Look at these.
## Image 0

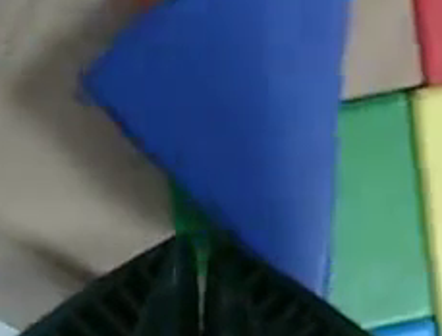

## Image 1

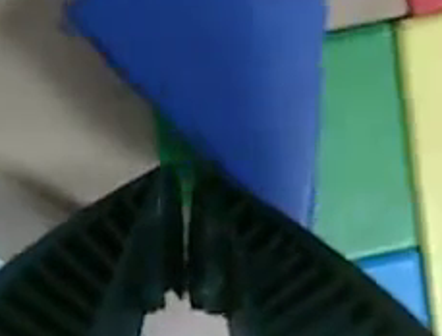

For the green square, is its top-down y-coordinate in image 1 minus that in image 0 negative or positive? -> negative
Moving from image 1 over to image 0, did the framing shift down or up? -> up
